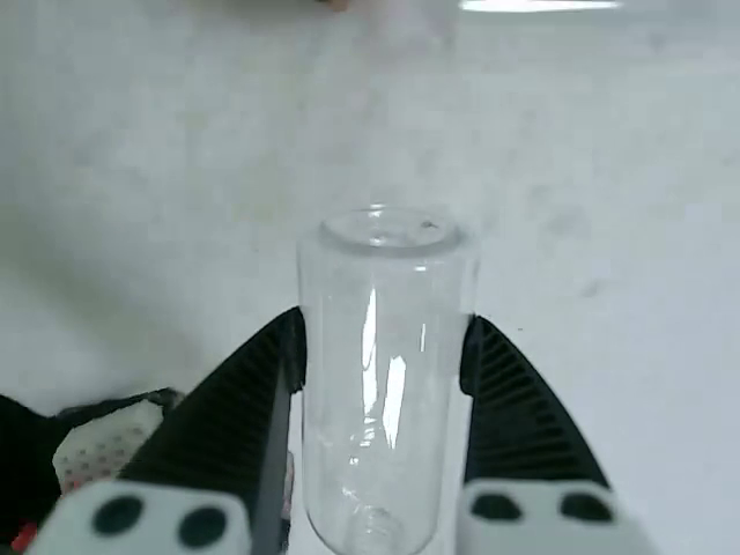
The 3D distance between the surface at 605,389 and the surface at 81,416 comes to 24.5 cm.
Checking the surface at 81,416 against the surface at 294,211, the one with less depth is the surface at 294,211.
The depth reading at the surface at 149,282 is 22.3 cm.
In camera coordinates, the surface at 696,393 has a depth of 24.0 cm.
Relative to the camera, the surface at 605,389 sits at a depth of 23.9 cm.
